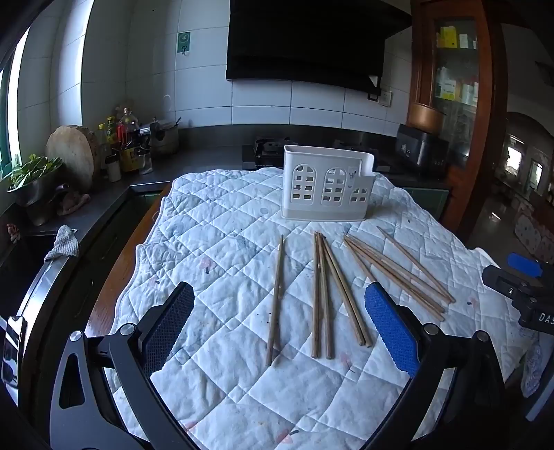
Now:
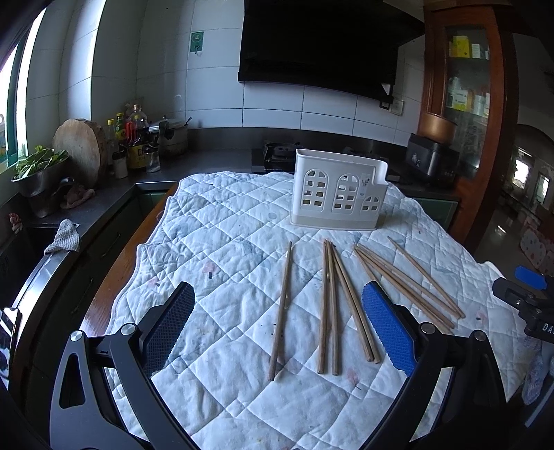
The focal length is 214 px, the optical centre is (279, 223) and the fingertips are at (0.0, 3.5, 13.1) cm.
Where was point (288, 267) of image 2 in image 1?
[281, 259]
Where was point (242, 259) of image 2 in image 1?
[237, 254]
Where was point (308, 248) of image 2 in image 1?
[300, 240]
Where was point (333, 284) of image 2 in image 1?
[324, 273]
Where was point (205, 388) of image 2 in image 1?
[208, 376]
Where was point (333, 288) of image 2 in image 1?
[324, 278]
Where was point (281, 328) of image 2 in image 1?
[276, 316]
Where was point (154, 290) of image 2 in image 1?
[155, 288]
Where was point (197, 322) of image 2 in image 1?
[198, 315]
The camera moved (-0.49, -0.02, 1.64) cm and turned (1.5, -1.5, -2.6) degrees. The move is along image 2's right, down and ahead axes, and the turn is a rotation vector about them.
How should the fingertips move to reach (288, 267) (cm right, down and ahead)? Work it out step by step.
In image 1: (281, 259)
Lens distortion: small
Without the rotation = (281, 259) rotated by (-1.5, 1.5, 2.6) degrees = (285, 265)
Parallax in x = 285 − 288 = -3 px, too small to triangulate
Estimated depth ≈ 31.5 cm
Right of the camera = (x − centre x) × depth / focal length = (288 − 279) × 31.5 / 214 = 1.3 cm
Down from the camera = (y − centre y) × depth / focal length = (267 − 223) × 31.5 / 214 = 6.5 cm
Offset = (right, down, depth) − fingertips = (1.3, 6.5, 31.5) − (0.0, 3.5, 13.1) = (1.3, 3.0, 18.4) cm
If I closed now, would that point be between the fingertips? no
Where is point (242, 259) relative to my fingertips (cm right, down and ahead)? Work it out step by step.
In image 1: (237, 254)
Lens distortion: small
Without the rotation = (237, 254) rotated by (-1.5, 1.5, 2.6) degrees = (241, 258)
Parallax in x = 241 − 242 = -1 px, too small to triangulate
Estimated depth ≈ 32.9 cm
Right of the camera = (x − centre x) × depth / focal length = (242 − 279) × 32.9 / 214 = -5.7 cm
Down from the camera = (y − centre y) × depth / focal length = (259 − 223) × 32.9 / 214 = 5.5 cm
Offset = (right, down, depth) − fingertips = (-5.7, 5.5, 32.9) − (0.0, 3.5, 13.1) = (-5.7, 2.0, 19.8) cm
If I closed now, would that point be between the fingertips? no
